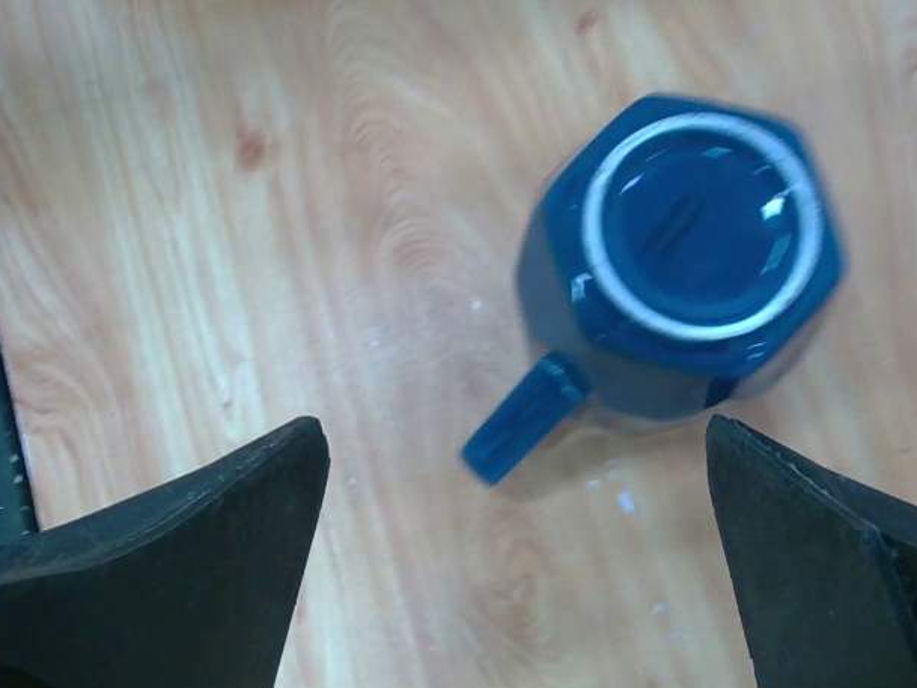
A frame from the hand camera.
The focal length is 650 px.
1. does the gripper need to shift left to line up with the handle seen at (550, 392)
nope
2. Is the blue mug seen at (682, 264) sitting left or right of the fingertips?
Right, that's it.
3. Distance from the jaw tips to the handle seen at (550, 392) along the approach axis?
1.5 centimeters from the fingertips.
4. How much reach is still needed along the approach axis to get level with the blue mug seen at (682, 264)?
1.7 centimeters forward.
